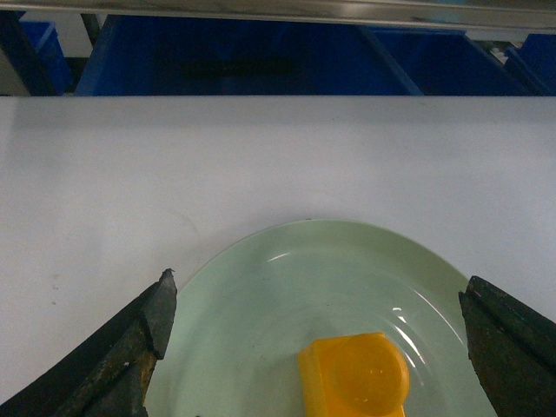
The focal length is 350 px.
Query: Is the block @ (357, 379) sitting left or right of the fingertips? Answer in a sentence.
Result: To line up with the block @ (357, 379), the gripper must shift right.
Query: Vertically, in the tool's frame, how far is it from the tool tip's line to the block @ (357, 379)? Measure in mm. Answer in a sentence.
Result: In the wrist camera image, the vertical offset of the block @ (357, 379) from the gripper's pointing line is 32 mm down.
